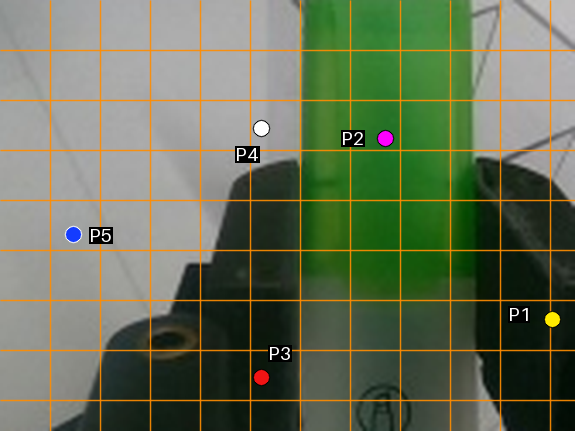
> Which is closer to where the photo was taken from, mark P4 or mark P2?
mark P2
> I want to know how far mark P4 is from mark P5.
9.0 cm
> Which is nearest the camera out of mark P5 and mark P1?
mark P1
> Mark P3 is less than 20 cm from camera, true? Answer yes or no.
yes
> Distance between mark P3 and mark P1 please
3.0 cm
